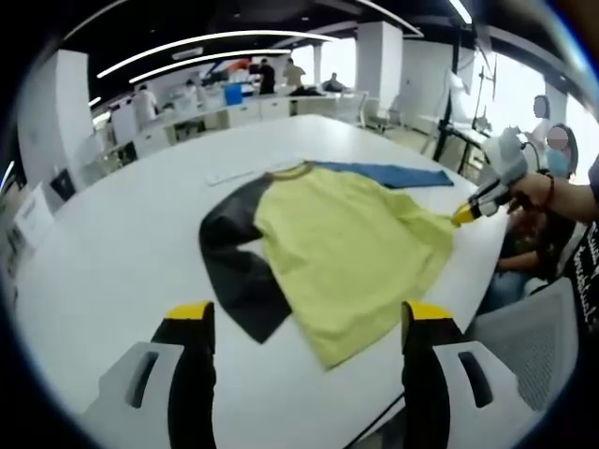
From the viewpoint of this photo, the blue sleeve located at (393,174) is 50.1 cm away.
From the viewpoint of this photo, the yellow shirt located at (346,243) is 30.9 cm away.
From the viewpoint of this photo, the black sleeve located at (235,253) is 28.8 cm away.
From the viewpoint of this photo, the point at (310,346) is 19.0 cm away.
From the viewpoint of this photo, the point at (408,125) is 407.1 cm away.
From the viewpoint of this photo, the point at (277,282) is 25.1 cm away.
